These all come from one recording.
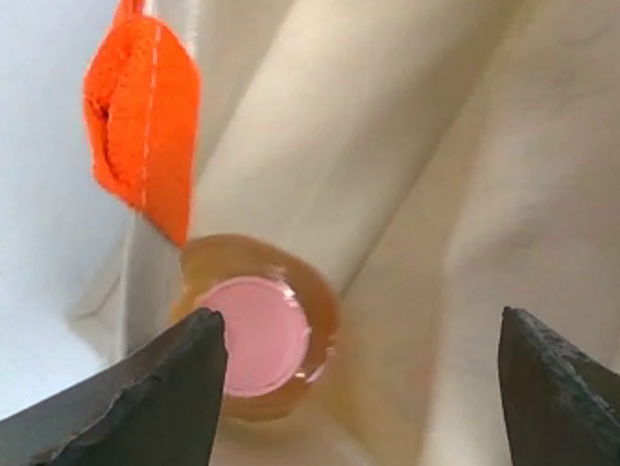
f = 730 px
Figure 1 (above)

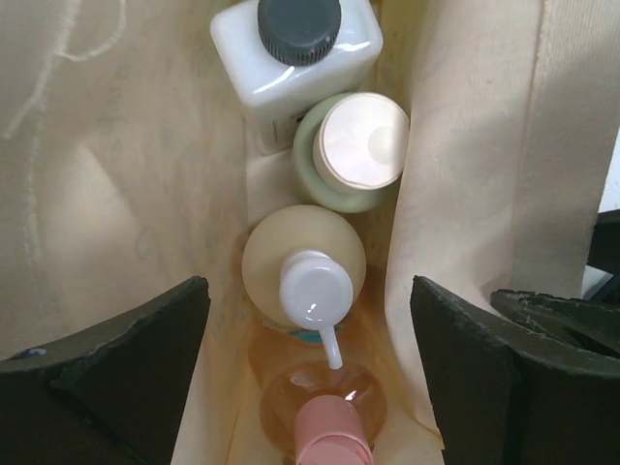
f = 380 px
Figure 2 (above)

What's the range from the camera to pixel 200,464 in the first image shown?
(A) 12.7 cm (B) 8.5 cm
(A) 12.7 cm
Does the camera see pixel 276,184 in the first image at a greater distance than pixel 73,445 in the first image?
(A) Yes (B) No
(A) Yes
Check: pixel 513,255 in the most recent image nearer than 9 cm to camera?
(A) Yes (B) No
(B) No
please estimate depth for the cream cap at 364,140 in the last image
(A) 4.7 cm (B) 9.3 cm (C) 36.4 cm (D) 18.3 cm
(D) 18.3 cm
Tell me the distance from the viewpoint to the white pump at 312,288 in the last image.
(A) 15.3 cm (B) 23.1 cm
(A) 15.3 cm
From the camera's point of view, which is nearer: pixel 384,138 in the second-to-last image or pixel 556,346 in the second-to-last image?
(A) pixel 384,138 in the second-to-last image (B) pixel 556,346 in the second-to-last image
(B) pixel 556,346 in the second-to-last image
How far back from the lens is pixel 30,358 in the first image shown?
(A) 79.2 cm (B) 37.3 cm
(B) 37.3 cm
